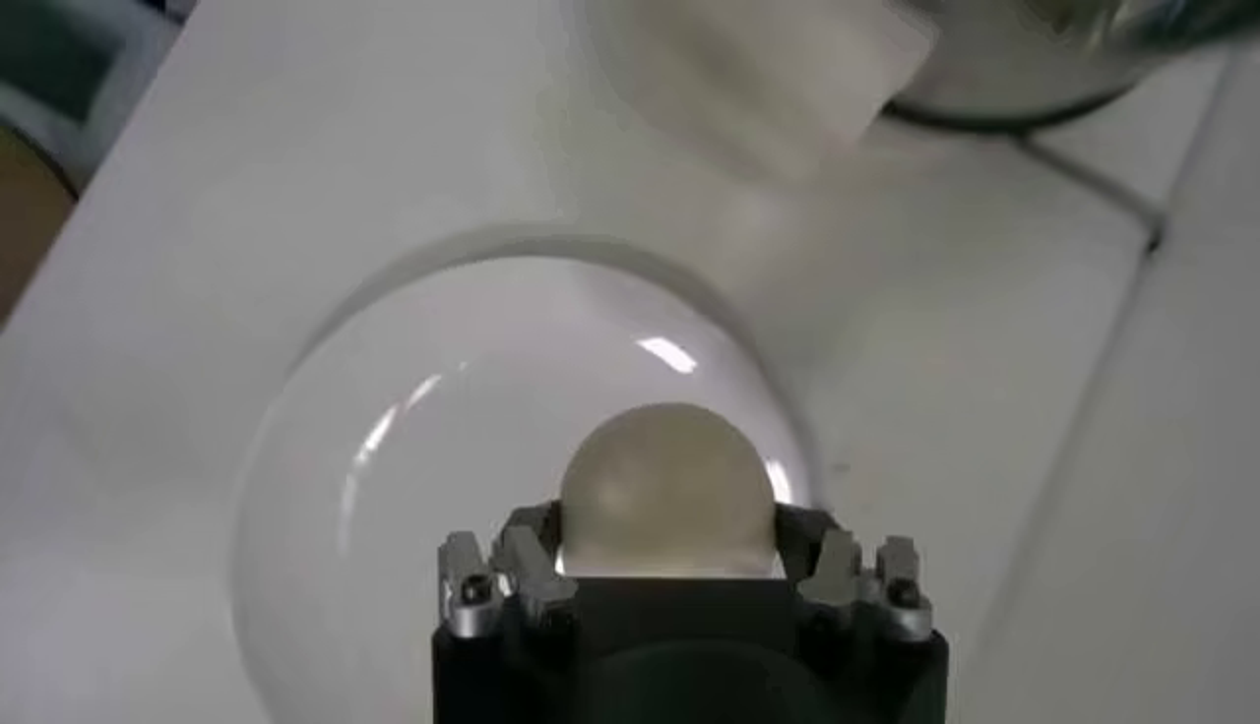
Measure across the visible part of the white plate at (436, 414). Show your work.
Actual size: about 29.9 cm
Edge pixels: (234, 608), (718, 328)
Apparent size = sqrt((718 - 234)^2 + (608 - 328)^2) = 559 px
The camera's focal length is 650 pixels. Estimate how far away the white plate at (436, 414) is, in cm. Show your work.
Distance = focal length * actual size / apparent size = 650 * 29.9 / 559 = 34.8 cm
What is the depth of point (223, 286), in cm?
34.2
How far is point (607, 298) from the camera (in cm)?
36.9
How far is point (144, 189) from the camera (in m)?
0.333
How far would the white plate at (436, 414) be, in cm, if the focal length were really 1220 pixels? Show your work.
Distance = focal length * actual size / apparent size = 1220 * 29.9 / 559 = 65.3 cm
